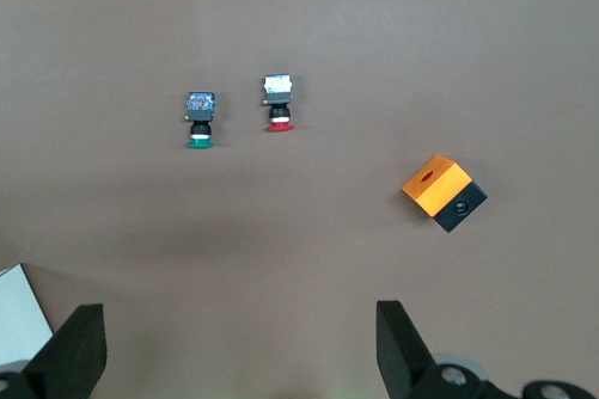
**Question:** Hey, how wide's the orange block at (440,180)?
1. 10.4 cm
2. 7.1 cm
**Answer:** 2. 7.1 cm

